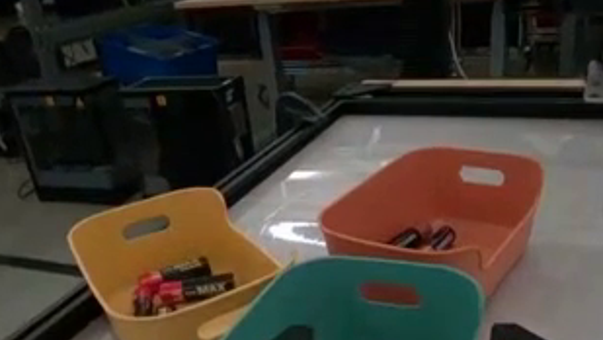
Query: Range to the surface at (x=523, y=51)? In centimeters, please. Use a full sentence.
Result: From where the picture was taken, the surface at (x=523, y=51) is about 318.2 cm away.
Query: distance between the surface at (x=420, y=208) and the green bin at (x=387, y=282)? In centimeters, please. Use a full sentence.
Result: Between the surface at (x=420, y=208) and the green bin at (x=387, y=282), the distance is 18.0 cm.
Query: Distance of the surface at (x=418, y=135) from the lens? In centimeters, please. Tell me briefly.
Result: The surface at (x=418, y=135) is at a depth of 69.3 cm.
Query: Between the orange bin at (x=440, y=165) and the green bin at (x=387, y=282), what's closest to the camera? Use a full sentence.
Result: Looking at the orange bin at (x=440, y=165) and the green bin at (x=387, y=282), what sits nearer the lens is the green bin.
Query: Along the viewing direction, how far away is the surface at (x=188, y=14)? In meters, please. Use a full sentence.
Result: The surface at (x=188, y=14) has a depth from the camera of 4.014 m.
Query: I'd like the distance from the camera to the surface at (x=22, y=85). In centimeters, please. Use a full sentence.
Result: The camera sees the surface at (x=22, y=85) at a depth of 308.6 cm.
